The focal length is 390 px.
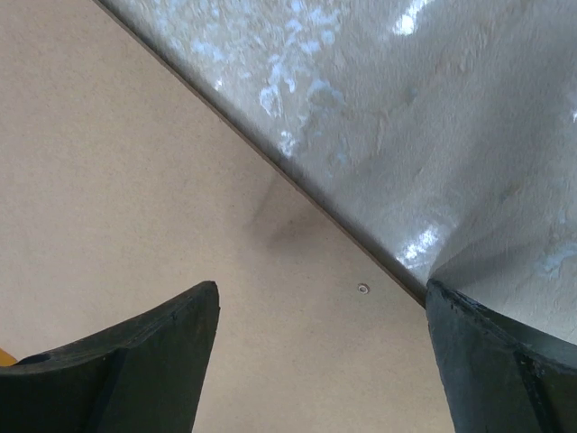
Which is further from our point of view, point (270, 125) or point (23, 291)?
point (23, 291)

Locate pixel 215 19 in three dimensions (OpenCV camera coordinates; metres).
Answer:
(-0.022, -0.061, 0.125)

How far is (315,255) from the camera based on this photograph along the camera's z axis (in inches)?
6.18

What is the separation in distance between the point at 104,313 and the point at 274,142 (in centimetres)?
16.9

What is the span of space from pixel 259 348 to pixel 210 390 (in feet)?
0.212

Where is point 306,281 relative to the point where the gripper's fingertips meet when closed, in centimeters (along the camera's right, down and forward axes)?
(-0.5, 0.0, 1.9)

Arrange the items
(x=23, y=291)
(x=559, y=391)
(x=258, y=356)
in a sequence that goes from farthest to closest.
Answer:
(x=23, y=291)
(x=258, y=356)
(x=559, y=391)

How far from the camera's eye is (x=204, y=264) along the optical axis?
186mm

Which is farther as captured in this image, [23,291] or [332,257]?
[23,291]

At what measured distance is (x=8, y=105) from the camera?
0.592ft

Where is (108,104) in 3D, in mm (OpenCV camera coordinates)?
(-69, -43, 158)

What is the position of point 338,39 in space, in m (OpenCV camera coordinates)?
(0.015, -0.052, 0.113)

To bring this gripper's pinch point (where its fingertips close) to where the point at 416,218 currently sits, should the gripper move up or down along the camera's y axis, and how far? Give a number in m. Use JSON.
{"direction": "up", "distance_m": 0.027}

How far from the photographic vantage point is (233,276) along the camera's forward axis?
182 mm

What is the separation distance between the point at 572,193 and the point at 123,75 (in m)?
0.156

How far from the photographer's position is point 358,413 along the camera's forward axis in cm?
20.2

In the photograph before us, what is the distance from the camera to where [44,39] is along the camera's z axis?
15.3cm

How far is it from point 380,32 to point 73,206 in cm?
16.5

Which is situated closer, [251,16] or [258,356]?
[251,16]

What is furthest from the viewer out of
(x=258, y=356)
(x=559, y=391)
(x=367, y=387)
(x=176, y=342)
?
(x=258, y=356)

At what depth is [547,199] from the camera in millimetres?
113

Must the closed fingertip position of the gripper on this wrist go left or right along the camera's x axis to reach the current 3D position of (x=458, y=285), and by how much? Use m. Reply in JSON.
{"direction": "right", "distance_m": 0.051}

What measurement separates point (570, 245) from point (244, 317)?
0.467 feet

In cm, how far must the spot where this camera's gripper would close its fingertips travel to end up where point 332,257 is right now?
1.5

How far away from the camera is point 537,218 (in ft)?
0.383

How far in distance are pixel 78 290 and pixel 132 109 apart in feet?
0.442

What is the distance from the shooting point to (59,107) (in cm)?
16.9
